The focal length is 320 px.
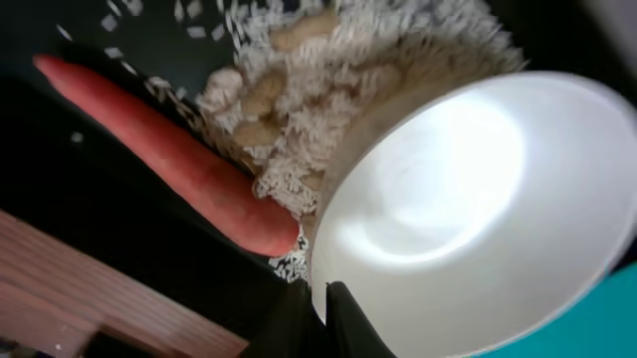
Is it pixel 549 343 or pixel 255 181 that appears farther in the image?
pixel 549 343

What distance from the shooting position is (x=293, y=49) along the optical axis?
130mm

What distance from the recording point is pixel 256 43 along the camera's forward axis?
0.431 feet

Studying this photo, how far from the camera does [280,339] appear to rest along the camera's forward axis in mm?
60

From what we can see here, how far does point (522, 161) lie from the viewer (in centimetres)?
14.0

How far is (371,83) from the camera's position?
131 mm

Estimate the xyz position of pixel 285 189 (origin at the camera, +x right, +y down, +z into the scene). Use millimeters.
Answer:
(-16, 4, 147)

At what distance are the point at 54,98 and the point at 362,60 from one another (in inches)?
5.53

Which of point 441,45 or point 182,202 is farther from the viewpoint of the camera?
point 182,202

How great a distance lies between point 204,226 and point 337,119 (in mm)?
99

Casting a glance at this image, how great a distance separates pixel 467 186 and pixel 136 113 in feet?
0.49

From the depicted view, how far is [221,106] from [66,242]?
0.283 ft

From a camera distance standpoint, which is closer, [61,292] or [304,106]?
[304,106]

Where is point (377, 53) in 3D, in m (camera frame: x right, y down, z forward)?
(0.024, -0.051, 0.131)

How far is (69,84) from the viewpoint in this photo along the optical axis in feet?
0.42

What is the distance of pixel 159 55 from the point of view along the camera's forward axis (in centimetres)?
13.5

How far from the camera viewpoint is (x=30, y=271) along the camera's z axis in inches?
8.17
